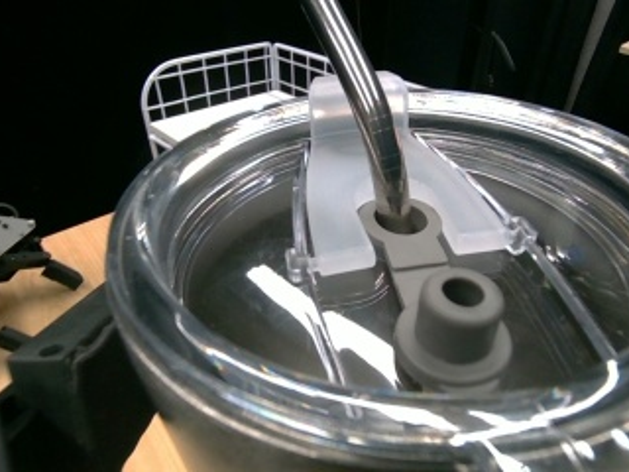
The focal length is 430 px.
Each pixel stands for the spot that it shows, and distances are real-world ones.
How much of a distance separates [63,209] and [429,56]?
4.529 ft

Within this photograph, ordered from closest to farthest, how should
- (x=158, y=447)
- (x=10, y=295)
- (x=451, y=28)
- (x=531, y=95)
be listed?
1. (x=158, y=447)
2. (x=10, y=295)
3. (x=451, y=28)
4. (x=531, y=95)

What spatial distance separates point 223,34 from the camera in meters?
1.430

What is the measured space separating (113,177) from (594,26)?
76.96 inches

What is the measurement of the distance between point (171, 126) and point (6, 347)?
266mm

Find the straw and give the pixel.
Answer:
(358, 89)

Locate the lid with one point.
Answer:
(227, 266)

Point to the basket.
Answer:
(217,79)

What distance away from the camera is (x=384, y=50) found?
1.660 m

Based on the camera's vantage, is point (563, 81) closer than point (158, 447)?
No

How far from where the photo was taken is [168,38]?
4.372 ft

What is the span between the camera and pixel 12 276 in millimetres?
500

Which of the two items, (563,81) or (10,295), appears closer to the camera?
(10,295)

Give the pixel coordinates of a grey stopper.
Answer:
(453, 319)

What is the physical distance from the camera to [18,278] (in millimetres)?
546

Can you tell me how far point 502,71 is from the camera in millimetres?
1578

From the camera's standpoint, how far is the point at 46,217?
4.596 ft

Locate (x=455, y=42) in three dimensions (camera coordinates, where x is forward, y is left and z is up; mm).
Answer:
(1518, -514, 707)

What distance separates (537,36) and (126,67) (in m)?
1.634

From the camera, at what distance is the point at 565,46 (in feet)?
5.786

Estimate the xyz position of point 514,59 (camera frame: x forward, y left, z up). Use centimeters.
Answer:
(171.8, -83.5, 73.6)
